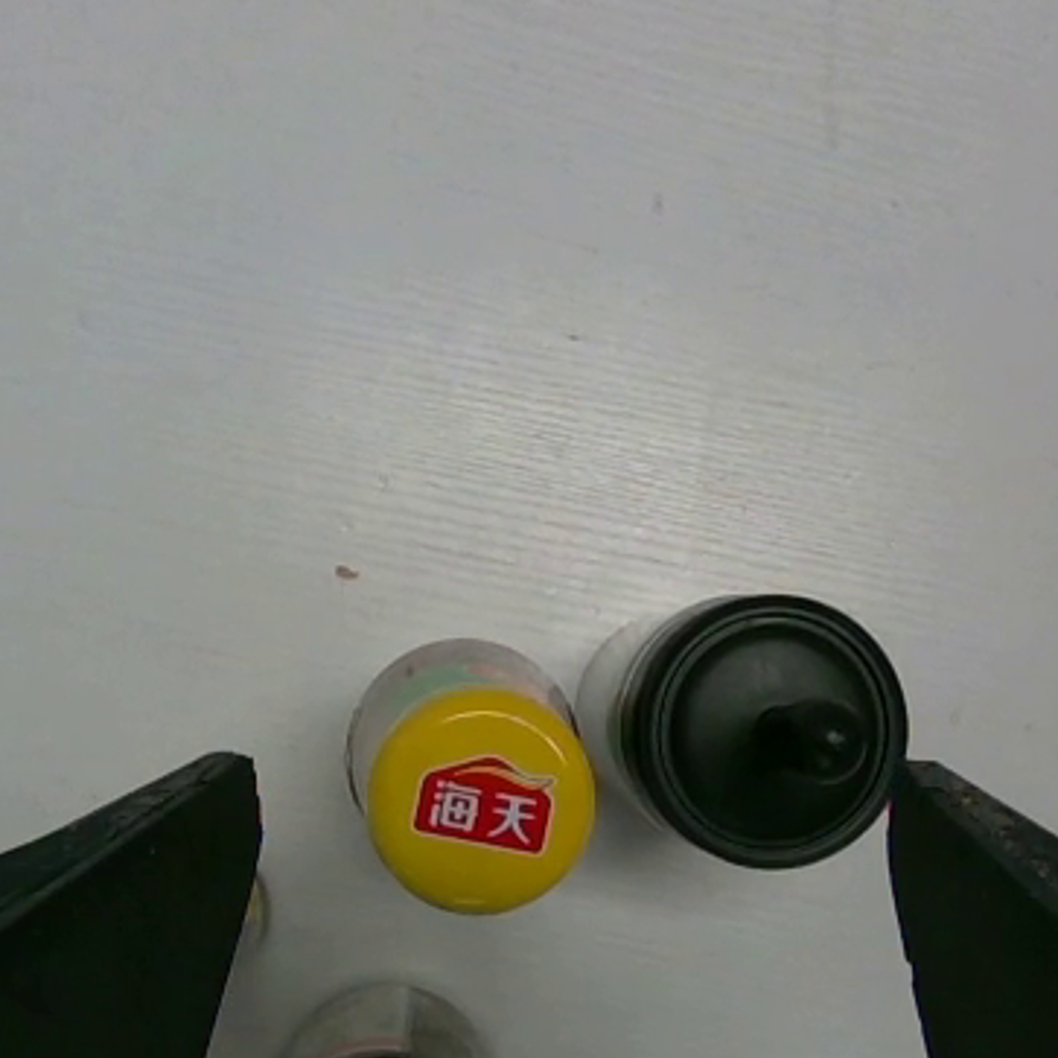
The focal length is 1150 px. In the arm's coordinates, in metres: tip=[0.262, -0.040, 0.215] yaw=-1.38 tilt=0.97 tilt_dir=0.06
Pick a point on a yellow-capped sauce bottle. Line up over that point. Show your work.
Yellow-capped sauce bottle: at (464, 759)
Going straight down, the gripper lands at: (551, 779)
Offset right in the picture ~ -0.013 m
Offset up in the picture ~ 0.002 m
Picture right, in the arm's axes = (cos(yaw), sin(yaw)) = (cos(-1.38), sin(-1.38)) = (0.190, -0.982)
Picture up, in the arm's axes = (-sin(yaw), cos(yaw)) = (0.982, 0.190)
Move = offset right * picture right + offset up * picture up = -0.013 * (0.190, -0.982) + 0.002 * (0.982, 0.190) = (-0.001, 0.013) m
Goal = tip + move = (0.262, -0.040) + (-0.001, 0.013) = (0.261, -0.027) m
Length of the move = sqrt((-0.001)**2 + 0.013**2) = 0.013 m
Lined up already (within 0.02 m)? 0.013 < 0.02, so yes
